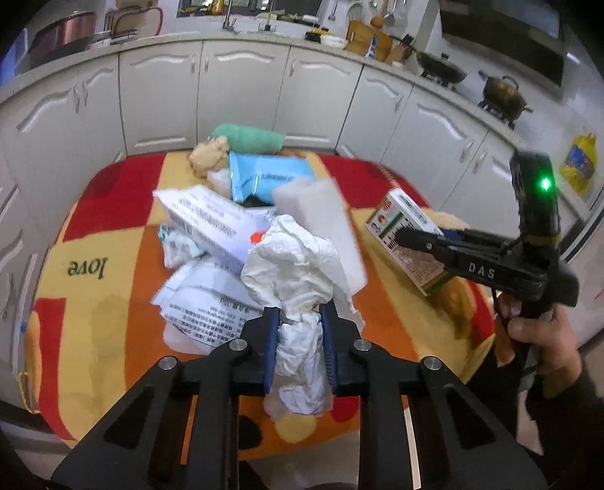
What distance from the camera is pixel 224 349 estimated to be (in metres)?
0.07

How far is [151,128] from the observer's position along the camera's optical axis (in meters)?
0.98

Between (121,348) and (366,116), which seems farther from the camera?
(366,116)

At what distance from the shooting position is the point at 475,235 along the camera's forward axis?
0.605 ft

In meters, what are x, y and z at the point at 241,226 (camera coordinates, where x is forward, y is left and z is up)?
(0.164, 0.041, 0.015)

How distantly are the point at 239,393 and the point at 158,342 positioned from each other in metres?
0.13

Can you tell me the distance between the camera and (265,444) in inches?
4.67

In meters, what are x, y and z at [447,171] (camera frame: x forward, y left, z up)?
(0.760, -0.594, 0.303)

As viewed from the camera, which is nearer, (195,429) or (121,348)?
(195,429)

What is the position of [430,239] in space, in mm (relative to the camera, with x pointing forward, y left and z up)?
(170, -109, 6)

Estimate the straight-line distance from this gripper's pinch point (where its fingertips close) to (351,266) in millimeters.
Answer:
44

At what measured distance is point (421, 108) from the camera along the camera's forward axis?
0.79m

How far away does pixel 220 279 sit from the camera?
0.478 ft

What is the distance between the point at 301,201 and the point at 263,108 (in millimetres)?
1287

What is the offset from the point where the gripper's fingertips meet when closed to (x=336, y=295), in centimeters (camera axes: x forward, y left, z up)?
(-0.9, -2.0, 0.9)

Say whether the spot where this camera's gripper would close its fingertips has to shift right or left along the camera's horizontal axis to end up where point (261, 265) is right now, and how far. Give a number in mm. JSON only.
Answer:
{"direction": "left", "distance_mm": 19}

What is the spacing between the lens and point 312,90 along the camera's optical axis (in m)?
1.13

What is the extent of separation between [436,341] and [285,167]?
0.25m

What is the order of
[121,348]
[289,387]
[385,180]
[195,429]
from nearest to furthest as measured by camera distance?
[195,429] < [289,387] < [121,348] < [385,180]

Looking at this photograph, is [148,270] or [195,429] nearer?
[195,429]

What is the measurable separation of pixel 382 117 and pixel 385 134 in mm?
102

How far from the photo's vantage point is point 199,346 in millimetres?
126

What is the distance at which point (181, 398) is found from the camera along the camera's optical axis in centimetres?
5.8

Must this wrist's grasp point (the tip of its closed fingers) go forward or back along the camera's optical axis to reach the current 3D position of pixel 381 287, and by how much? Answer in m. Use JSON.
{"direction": "forward", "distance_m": 0.100}

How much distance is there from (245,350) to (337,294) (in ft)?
0.20

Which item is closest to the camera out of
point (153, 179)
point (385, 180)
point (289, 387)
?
point (289, 387)

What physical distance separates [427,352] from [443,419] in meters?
0.18
